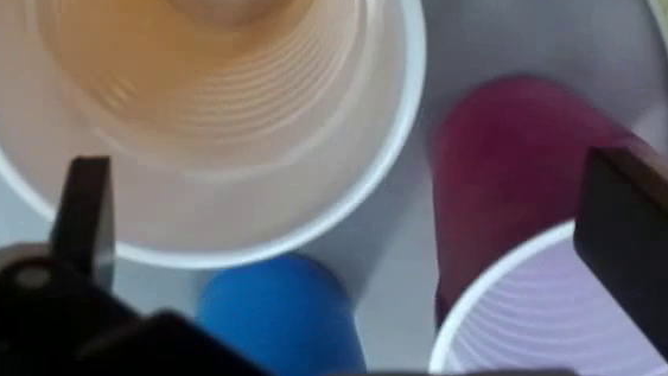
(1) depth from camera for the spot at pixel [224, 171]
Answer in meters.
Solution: 0.21
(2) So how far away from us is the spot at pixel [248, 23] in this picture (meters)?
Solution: 0.28
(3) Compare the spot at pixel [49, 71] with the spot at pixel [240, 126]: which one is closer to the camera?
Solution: spot at pixel [49, 71]
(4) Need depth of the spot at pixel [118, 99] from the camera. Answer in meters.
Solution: 0.22
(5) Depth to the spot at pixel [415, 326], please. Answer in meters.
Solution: 0.34
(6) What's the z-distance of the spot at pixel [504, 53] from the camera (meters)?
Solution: 0.29
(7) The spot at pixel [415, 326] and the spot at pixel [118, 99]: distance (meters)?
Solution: 0.17
